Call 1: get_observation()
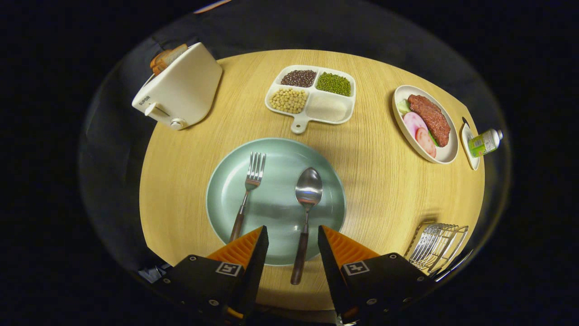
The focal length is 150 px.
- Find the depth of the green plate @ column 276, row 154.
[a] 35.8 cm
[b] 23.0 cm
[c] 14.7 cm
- b
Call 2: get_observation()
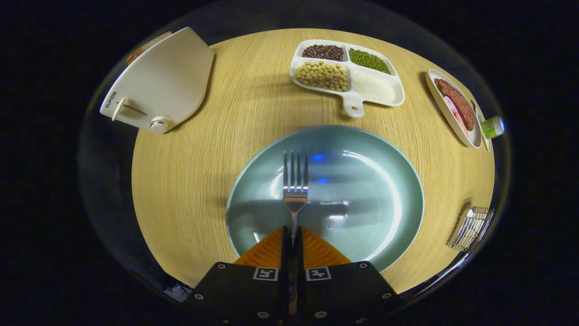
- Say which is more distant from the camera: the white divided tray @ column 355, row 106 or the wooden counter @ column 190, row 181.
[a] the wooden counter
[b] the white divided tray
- a
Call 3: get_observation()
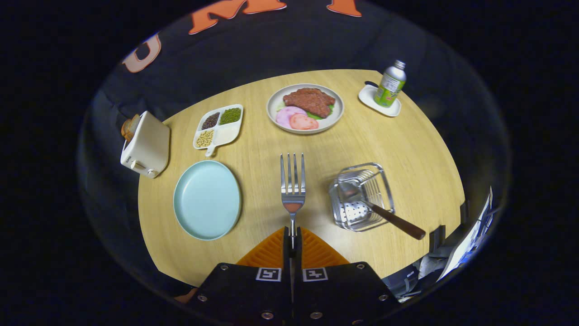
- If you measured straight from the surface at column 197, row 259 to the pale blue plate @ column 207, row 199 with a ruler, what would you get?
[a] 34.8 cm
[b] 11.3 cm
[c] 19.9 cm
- c
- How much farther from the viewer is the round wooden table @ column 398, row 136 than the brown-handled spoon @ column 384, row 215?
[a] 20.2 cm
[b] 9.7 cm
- a
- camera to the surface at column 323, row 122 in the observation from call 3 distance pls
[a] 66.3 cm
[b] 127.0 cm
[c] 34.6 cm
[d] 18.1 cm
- c
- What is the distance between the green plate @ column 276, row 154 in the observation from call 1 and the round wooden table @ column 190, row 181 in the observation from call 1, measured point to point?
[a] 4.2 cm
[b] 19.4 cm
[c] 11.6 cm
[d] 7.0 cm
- b
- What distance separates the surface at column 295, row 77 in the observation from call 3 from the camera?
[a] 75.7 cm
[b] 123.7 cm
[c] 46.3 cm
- c
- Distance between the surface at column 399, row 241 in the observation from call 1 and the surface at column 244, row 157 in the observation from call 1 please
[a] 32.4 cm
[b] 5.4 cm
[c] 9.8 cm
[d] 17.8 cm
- a
